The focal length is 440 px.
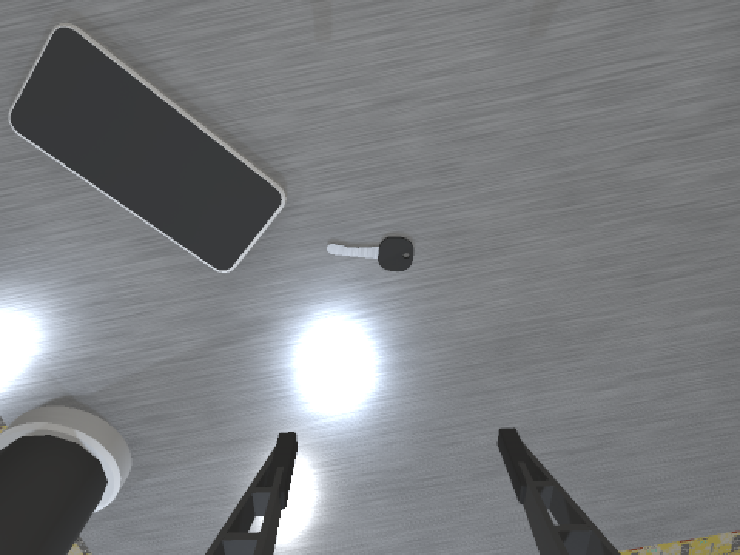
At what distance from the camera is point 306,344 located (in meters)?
0.31

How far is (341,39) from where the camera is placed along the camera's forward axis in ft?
0.77

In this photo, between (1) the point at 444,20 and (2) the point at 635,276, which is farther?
(2) the point at 635,276

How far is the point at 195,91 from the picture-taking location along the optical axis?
24.4 cm

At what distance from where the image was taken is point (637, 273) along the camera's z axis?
292mm

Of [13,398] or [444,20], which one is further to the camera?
[13,398]

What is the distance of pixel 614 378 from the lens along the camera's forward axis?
0.33 metres

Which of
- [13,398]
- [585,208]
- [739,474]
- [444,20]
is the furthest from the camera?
[739,474]

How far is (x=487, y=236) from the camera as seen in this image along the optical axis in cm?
28.0

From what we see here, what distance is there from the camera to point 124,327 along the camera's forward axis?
29.9 cm

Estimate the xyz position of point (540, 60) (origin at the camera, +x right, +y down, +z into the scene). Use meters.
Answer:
(0.094, -0.119, 0.241)

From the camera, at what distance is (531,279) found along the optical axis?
0.959ft

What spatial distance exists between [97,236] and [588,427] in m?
0.37

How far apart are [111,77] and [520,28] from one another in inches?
8.53

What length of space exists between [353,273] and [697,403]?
28.5 centimetres

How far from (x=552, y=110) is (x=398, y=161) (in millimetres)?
92

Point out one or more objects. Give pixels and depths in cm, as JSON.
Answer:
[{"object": "phone", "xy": [144, 148], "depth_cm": 24.7}, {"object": "key", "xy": [381, 252], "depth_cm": 27.9}]

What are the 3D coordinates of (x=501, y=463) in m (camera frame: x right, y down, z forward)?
(0.106, 0.149, 0.355)
